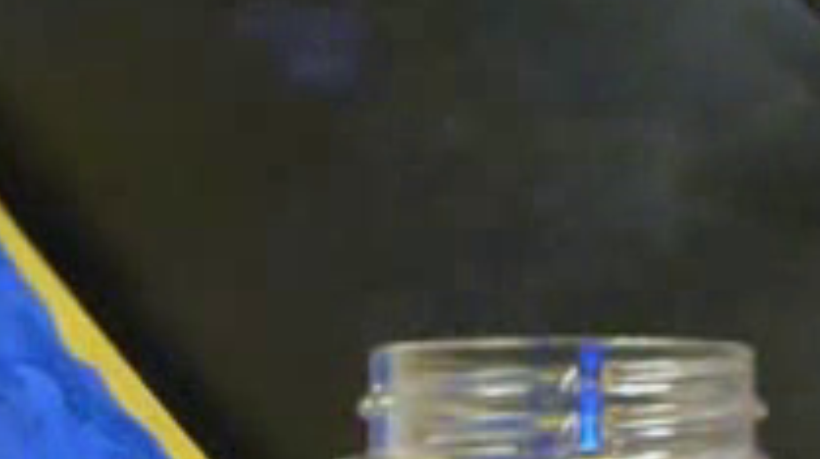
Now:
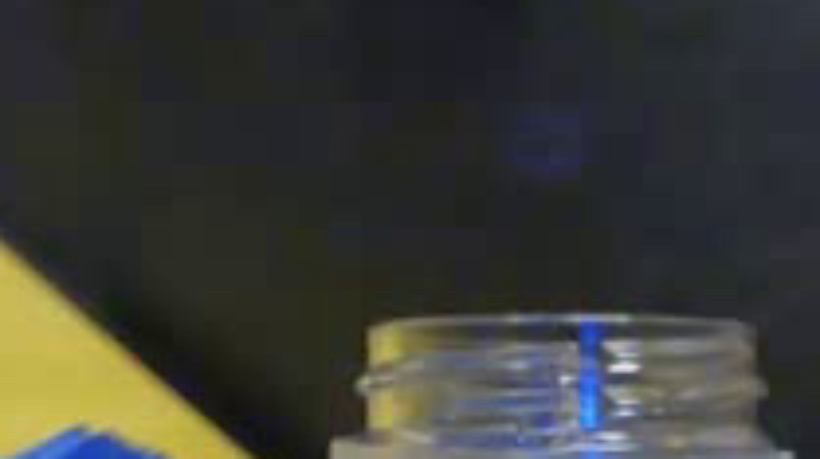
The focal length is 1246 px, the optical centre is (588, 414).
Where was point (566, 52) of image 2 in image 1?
out of view
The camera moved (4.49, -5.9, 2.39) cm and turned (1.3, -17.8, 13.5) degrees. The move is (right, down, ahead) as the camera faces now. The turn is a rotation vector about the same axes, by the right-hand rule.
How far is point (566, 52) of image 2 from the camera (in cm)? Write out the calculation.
Match in image 1: out of view, so can't triangulate
Depth by eye ≈ 48.9 cm
